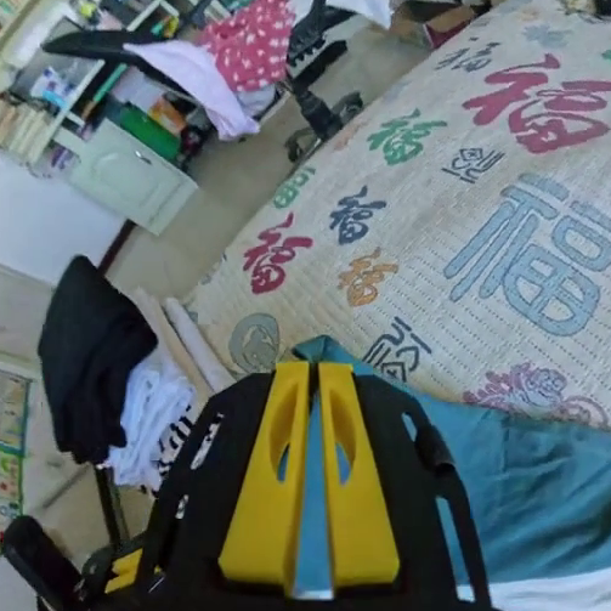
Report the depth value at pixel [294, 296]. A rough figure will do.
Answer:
41cm.
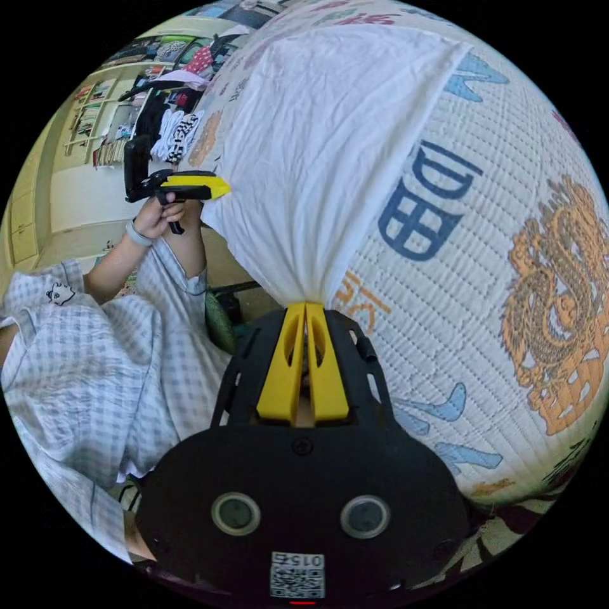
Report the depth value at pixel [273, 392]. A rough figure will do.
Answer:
7cm.
